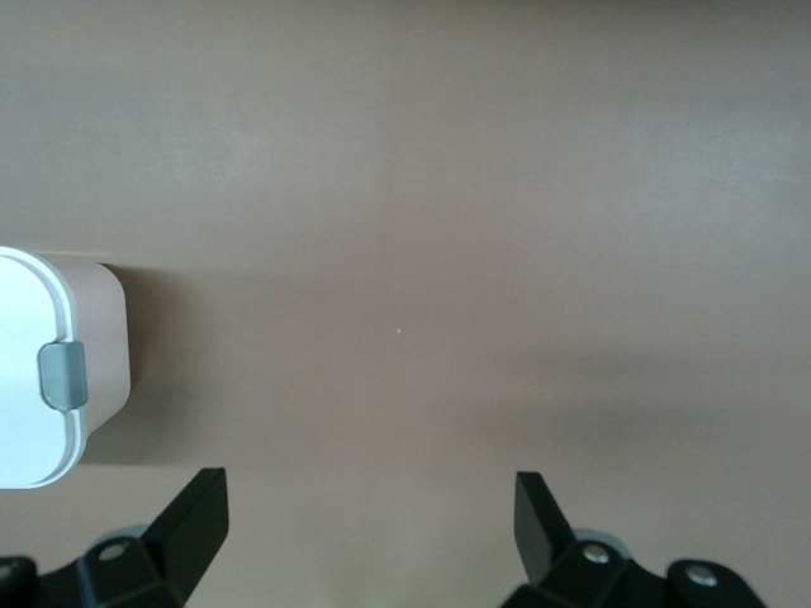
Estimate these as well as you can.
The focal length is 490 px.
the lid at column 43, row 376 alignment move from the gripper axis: Left: 33 cm; down: 4 cm
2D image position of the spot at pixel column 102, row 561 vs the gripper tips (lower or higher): Lower
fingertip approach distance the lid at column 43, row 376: 29 cm
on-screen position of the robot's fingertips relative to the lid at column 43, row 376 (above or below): Below
